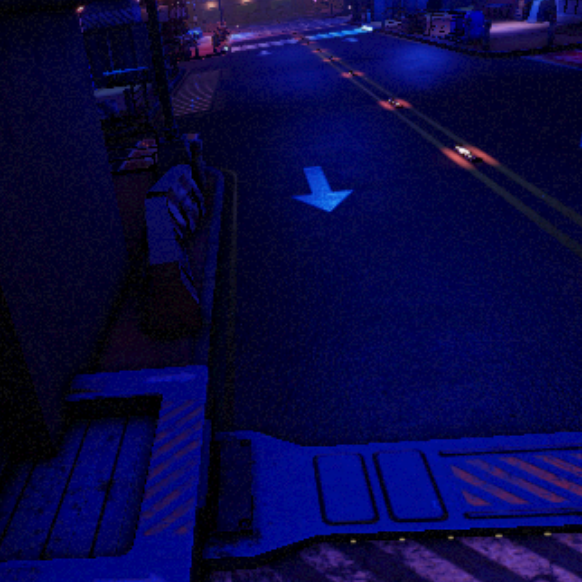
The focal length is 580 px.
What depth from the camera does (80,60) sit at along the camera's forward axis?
21.4 ft

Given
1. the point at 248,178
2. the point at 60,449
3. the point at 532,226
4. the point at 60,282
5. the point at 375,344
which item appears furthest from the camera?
the point at 248,178

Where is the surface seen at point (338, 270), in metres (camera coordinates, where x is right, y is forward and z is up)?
(0.58, 8.09, 0.27)

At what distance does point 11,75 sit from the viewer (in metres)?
4.49

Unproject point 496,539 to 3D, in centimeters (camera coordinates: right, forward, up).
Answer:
(134, 415, -169)

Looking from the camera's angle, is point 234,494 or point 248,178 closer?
point 234,494

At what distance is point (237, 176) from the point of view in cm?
1271

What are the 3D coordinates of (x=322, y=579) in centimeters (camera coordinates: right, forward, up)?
(18, 387, -191)

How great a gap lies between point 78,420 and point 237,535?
1.99 m

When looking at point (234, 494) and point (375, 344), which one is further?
point (375, 344)

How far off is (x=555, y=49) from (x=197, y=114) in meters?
13.8

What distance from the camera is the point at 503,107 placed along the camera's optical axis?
16.2m

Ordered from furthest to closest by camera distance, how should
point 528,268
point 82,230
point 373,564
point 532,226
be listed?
1. point 532,226
2. point 528,268
3. point 82,230
4. point 373,564

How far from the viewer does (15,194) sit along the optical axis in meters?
4.33

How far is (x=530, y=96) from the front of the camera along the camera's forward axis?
17.0 metres

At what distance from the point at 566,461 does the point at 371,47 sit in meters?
31.9

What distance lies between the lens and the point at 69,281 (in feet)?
17.8

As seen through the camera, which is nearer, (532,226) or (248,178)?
(532,226)

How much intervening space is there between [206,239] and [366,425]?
4660 mm

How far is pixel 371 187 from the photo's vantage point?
11.2m

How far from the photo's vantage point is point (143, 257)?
7.58m

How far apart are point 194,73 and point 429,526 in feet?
106

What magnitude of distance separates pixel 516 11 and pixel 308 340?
3408cm
